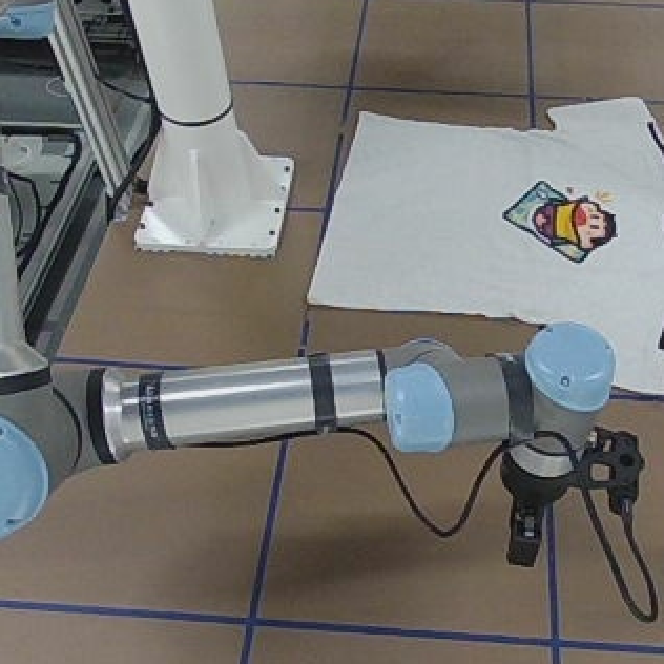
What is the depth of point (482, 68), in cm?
175.9
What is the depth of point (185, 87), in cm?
121.6
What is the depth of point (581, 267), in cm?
139.3
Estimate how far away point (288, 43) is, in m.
1.804
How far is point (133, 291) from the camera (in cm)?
136.2
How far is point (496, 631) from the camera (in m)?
1.016
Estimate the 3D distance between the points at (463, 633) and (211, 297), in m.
0.723
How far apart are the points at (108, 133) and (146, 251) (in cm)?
20.9
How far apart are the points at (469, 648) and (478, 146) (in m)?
1.033
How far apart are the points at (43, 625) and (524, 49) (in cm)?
156.1
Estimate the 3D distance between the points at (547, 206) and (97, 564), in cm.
100.9
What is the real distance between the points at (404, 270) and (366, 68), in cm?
65.2
